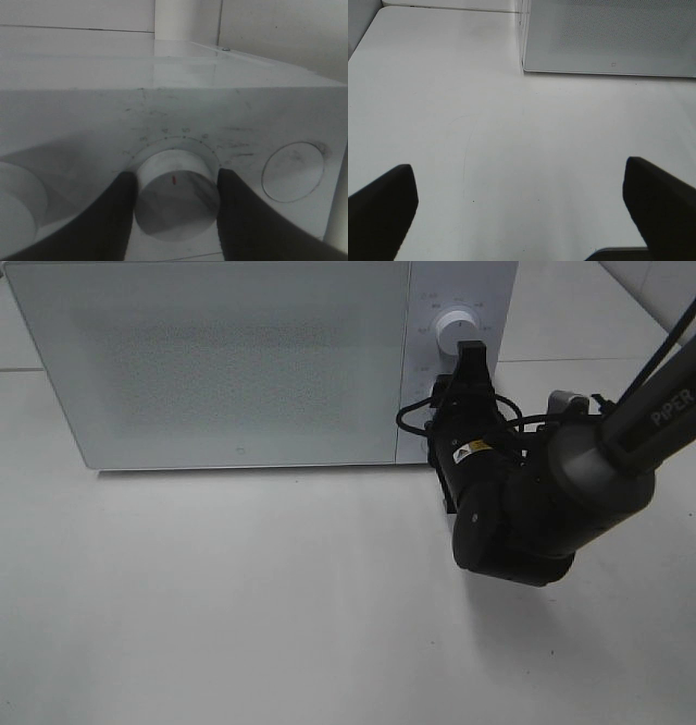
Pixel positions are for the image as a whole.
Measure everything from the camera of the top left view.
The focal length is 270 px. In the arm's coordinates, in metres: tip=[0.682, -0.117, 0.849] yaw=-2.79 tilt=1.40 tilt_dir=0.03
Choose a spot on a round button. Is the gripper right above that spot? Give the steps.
Round button: at (293, 171)
Spot straight below the gripper: (174, 190)
Error right in the image ~ -0.007 m (measured parallel to the ground, though from here the point appears right of the landing spot)
Error up in the image ~ 0.005 m
Image right, in the arm's axes = (cos(yaw), sin(yaw)) = (cos(-2.79), sin(-2.79)) = (-0.939, -0.344)
Image up, in the arm's axes = (-sin(yaw), cos(yaw)) = (0.344, -0.939)
Move = error right * image right + error up * image up = -0.007 * (-0.939, -0.344) + 0.005 * (0.344, -0.939) = (0.008, -0.002) m
Target = tip + move = (0.682, -0.117) + (0.008, -0.002) = (0.690, -0.119) m
Length of the move = sqrt(0.008**2 + (-0.002)**2) = 0.008 m
Lined up (within 0.02 m)? 0.008 < 0.02, so yes
